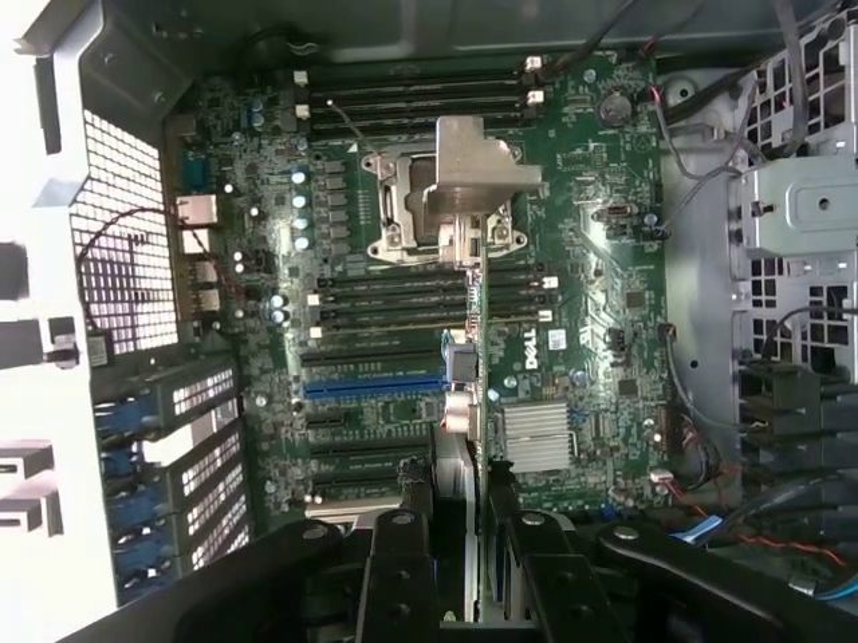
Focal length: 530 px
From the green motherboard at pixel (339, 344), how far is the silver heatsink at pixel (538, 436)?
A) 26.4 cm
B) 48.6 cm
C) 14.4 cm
C
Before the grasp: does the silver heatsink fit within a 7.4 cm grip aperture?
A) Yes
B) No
A
